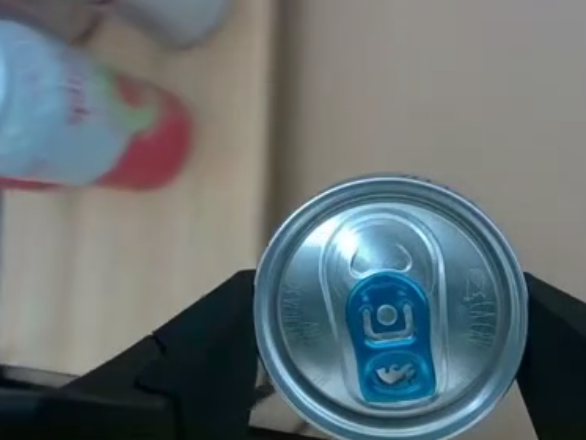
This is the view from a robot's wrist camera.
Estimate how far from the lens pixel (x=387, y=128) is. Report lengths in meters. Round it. 0.32
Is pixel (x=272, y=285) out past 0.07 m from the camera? yes
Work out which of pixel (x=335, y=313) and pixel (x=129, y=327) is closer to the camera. pixel (x=335, y=313)
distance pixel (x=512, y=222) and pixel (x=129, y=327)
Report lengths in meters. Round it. 0.23
